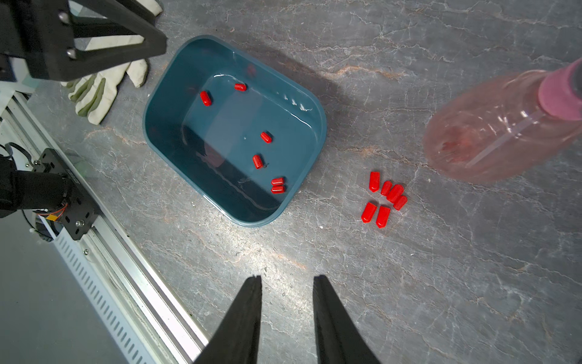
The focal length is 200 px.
> Which way should I jog the tool to line it up with the bottle near (491, 133), left or right?
right
> What vertical jog, in the gripper's own frame, puts the fingertips in line with the bottle near (491, 133)? Use centimetres. Round it. Digits only. Count down as positive.
-5
> How far forward must the end effector still travel before its fingertips draw even with the bottle near (491, 133)? Use centimetres. Round it. Digits only.
9
